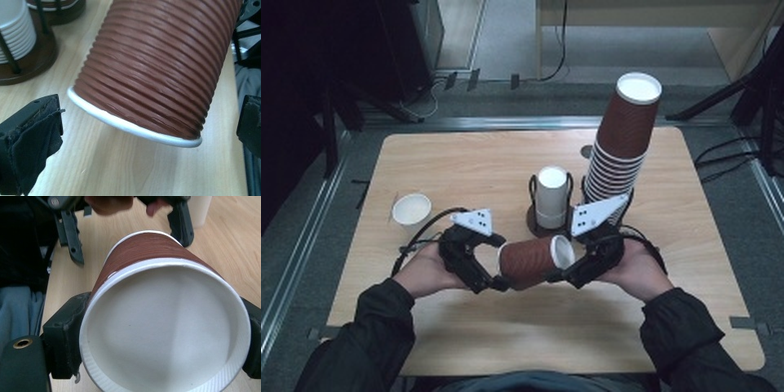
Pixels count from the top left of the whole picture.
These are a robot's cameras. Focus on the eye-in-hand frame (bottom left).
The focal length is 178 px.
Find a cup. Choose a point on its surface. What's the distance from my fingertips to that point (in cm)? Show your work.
Where the fingertips would meet: at (153, 304), depth ≈ 11.2 cm
Cup: at (163, 318), depth ≈ 6.8 cm
Forward = object depth − fingertip depth = 6.8 − 11.2 = -4.4 cm
Right of the fingertips ≈ 0.0 cm
Down from the fingertips ≈ 0.3 cm
Total distance = √(forward² + right² + down²) = √((-4.4)² + 0.0² + 0.3²) = 4.4 cm
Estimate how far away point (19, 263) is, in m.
0.331
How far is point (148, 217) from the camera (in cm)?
39.0
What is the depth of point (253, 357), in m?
0.070
